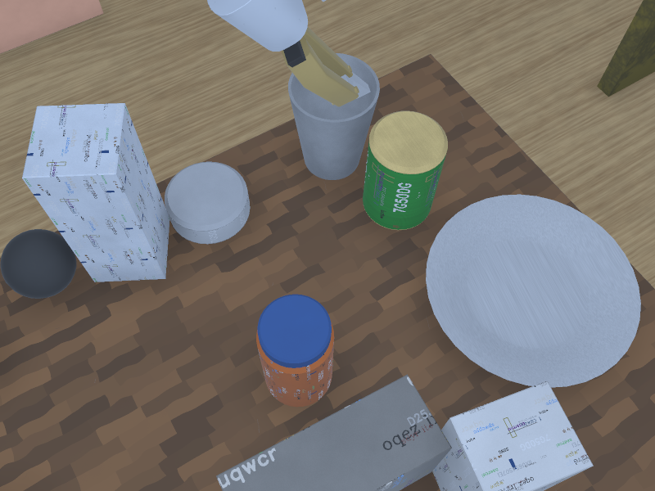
Input: Let me know the depth of the plate @ (533, 290).
Output: about 64.7 cm
Input: The box @ (99, 190) nearer to the lens than the can @ (207, 202)?
Output: yes
Input: What's the z-distance of the spot at pixel (289, 304) from the camera?
Output: about 50.9 cm
Input: How far is the spot at pixel (111, 133) from me, looking through this camera?
Output: about 51.1 cm
Input: I'd like the distance from the camera to the spot at pixel (162, 473).
Output: about 56.3 cm
Input: The spot at pixel (494, 336) vs the spot at pixel (517, 446): is the first one farther from the camera?
Output: yes
Input: Now find how far the can @ (207, 202) is from the spot at pixel (553, 207).
Output: about 35.7 cm
